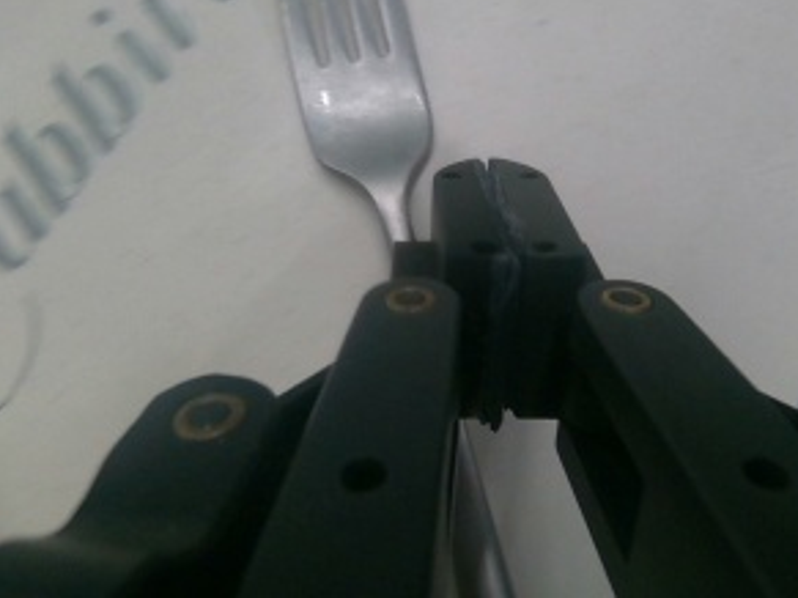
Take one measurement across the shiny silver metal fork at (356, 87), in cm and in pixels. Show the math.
Real size ≈ 2.4 cm
Endpoints: (301, 100), (421, 72)
Size in the image = sqrt((421 - 301)^2 + (100 - 72)^2) = 123 px
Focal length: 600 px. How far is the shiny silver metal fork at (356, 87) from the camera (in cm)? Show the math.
Depth = focal length * real size / size in the image = 600 * 2.4 / 123 = 11.7 cm
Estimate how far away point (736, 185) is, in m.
0.123
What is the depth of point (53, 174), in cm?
10.6
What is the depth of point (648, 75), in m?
0.123
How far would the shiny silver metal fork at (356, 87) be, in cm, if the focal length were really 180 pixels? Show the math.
Depth = focal length * real size / size in the image = 180 * 2.4 / 123 = 3.5 cm
